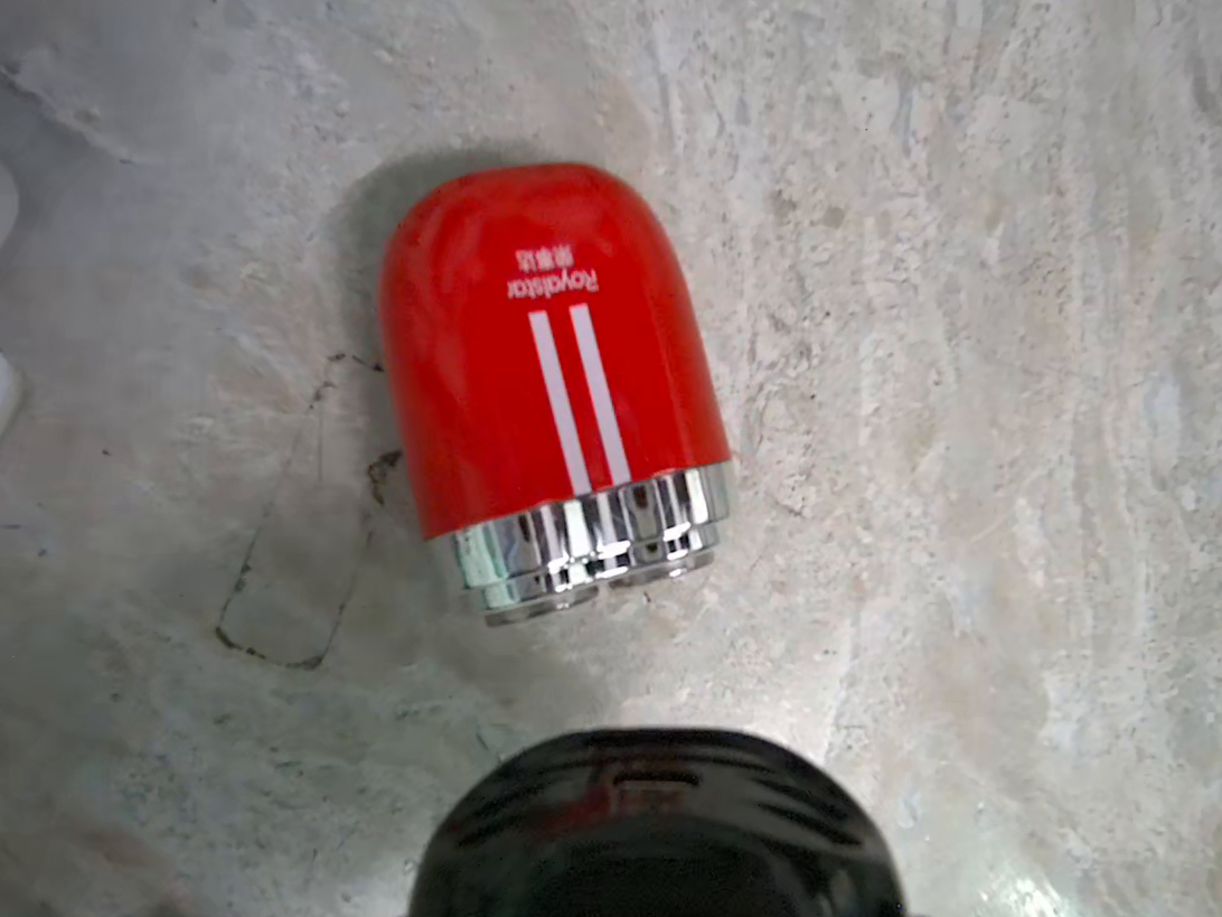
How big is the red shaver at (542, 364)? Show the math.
True span: about 6.7 cm
Edges: (493, 170), (599, 583)
Span in the image = sqrt((599 - 493)^2 + (583 - 170)^2) = 426 px
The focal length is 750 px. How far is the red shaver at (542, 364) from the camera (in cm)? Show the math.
Depth = focal length * true span / span in the image = 750 * 6.7 / 426 = 11.8 cm
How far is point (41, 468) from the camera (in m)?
0.128
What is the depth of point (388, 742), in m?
0.143
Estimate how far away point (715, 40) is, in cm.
17.1
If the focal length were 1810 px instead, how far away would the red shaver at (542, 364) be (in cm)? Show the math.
Depth = focal length * true span / span in the image = 1810 * 6.7 / 426 = 28.5 cm
